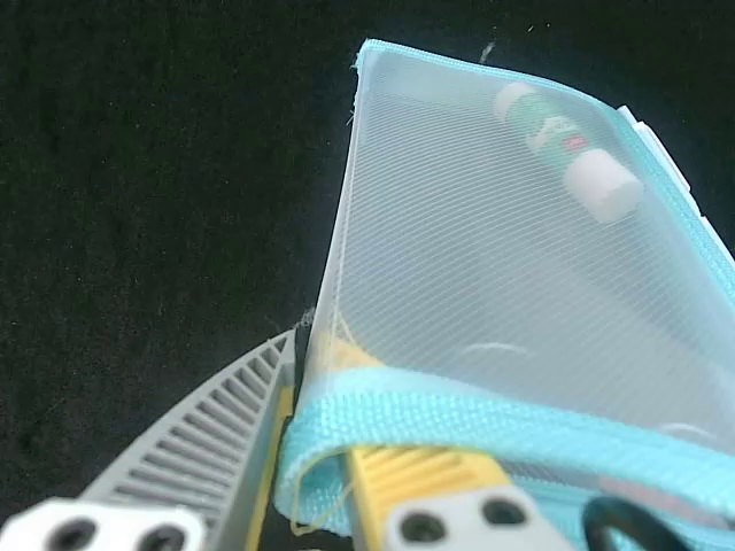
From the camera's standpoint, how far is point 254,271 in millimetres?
257

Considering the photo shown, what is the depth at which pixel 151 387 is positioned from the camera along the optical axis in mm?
260

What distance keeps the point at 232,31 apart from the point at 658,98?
21.2cm

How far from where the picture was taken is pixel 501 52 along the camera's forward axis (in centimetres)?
25.4

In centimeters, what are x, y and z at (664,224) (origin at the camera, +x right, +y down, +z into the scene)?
(14.0, -2.0, 23.7)

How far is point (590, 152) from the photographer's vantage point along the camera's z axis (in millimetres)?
234

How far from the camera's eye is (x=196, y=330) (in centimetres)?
25.8

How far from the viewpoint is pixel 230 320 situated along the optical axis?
10.21 inches

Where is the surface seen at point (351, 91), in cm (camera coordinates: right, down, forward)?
(-0.1, -8.5, 25.1)

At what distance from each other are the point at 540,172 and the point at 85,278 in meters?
0.218

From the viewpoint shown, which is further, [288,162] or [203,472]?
[288,162]

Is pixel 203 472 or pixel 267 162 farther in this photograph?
pixel 267 162

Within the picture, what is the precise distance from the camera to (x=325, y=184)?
0.255 m

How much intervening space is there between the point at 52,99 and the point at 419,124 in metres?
0.169

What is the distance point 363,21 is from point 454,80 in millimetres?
52

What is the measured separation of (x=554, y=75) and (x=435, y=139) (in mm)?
79

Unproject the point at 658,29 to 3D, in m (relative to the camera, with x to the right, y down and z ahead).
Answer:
(0.151, -0.119, 0.259)

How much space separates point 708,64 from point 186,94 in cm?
25.9

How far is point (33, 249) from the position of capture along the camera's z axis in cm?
24.9

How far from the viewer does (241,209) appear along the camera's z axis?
0.253m
